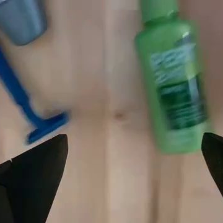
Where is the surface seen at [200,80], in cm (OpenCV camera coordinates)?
(5.2, -1.8, 11.6)

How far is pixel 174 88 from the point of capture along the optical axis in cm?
11.5

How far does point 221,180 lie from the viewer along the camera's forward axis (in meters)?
0.090

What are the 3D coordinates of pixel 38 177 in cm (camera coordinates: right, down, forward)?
(-2.8, 2.5, 7.7)

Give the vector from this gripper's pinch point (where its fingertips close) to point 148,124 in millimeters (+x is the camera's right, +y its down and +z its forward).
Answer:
(13, -8, 43)

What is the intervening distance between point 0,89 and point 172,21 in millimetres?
136

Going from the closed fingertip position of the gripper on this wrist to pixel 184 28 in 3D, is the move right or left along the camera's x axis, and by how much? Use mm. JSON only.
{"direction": "right", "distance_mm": 25}

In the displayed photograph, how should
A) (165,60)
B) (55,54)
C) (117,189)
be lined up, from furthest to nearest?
(117,189)
(55,54)
(165,60)

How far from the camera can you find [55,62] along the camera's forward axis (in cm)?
15.1

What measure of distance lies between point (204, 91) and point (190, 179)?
7.1cm

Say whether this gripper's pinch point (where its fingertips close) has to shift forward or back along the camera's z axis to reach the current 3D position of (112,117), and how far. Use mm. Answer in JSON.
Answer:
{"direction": "forward", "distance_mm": 46}

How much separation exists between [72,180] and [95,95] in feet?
0.254

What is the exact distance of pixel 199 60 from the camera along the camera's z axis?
13.5cm

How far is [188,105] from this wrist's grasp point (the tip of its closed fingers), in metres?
0.038

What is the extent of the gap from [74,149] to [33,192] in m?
0.093

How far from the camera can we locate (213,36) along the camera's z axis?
0.130m

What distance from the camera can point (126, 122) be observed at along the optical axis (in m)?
0.154

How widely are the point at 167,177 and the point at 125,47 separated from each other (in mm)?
106

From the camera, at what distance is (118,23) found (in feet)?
0.452

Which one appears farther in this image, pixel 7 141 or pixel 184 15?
pixel 7 141

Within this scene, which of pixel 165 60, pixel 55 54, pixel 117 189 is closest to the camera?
pixel 165 60

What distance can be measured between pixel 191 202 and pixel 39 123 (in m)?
0.137

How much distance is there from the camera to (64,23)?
0.470 feet

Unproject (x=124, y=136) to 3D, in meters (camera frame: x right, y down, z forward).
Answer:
(0.011, 0.019, 0.157)

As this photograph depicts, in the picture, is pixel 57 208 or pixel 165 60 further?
pixel 57 208

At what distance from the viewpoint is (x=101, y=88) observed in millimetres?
151

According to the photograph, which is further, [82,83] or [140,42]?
[82,83]
